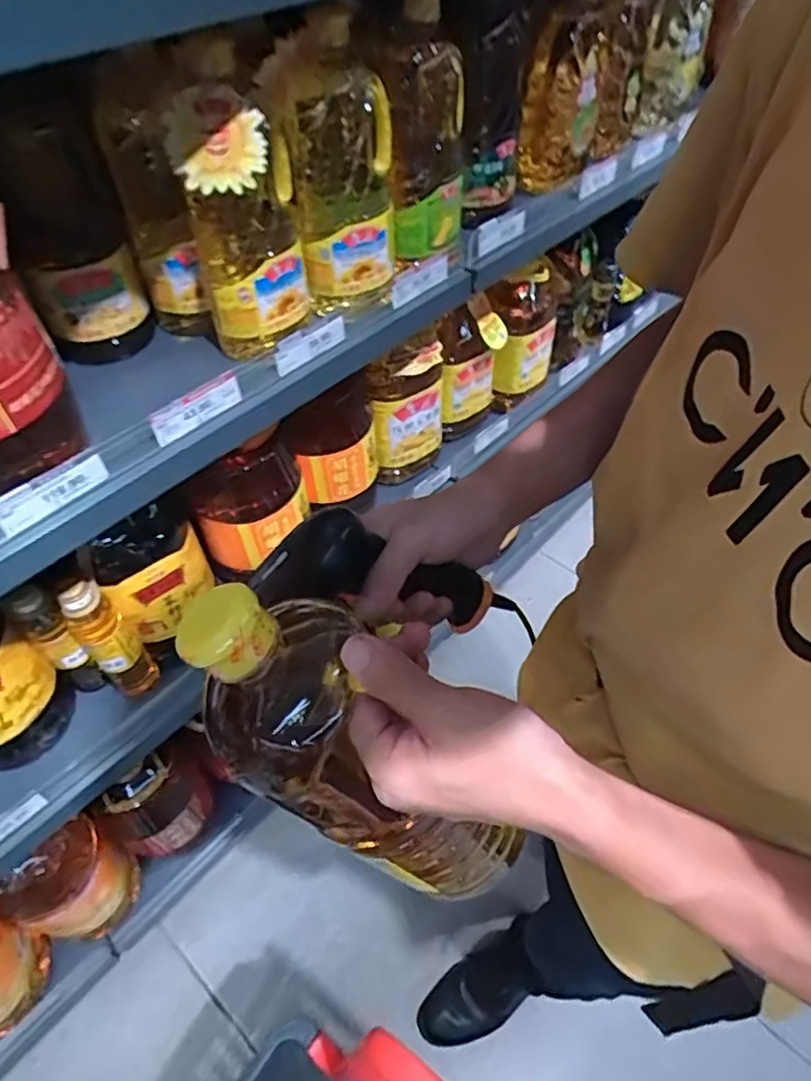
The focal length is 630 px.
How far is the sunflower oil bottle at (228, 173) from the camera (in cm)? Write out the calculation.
Edge pixels: (192, 35), (276, 345)
Real size ~ 31.9 cm
Apparent size = sqrt((276 - 192)**2 + (345 - 35)**2) = 321 px
Depth = focal length * real size / apparent size = 630 * 31.9 / 321 = 62.6 cm
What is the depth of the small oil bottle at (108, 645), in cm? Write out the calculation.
Edge pixels: (69, 586), (150, 690)
Real size ~ 16.2 cm
Apparent size = sqrt((150 - 69)**2 + (690 - 586)**2) = 132 px
Depth = focal length * real size / apparent size = 630 * 16.2 / 132 = 77.3 cm
